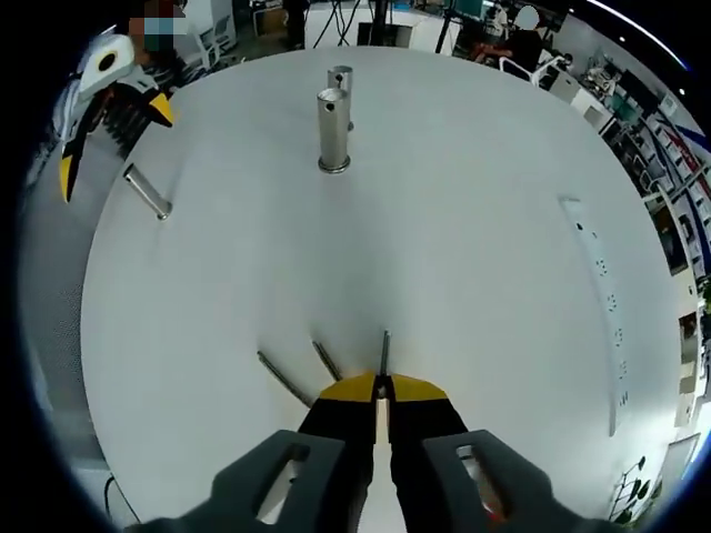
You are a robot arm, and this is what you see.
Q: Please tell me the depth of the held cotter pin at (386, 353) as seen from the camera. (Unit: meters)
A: about 0.126 meters
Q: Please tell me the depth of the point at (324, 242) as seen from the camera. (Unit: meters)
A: about 0.146 meters
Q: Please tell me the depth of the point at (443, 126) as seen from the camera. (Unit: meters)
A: about 0.207 meters
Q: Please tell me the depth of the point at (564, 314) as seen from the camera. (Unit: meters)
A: about 0.145 meters
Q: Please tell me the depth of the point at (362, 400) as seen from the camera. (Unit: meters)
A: about 0.085 meters
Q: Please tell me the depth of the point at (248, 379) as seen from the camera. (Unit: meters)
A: about 0.113 meters
